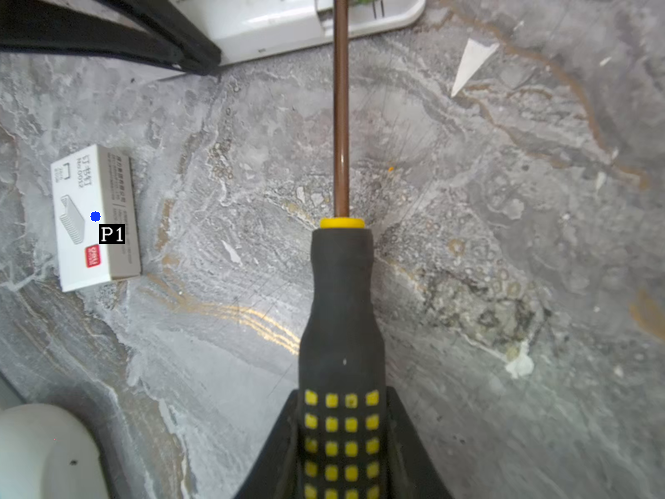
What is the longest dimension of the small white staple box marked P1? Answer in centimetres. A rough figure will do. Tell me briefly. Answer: At its longest, the small white staple box marked P1 measures roughly 6 centimetres.
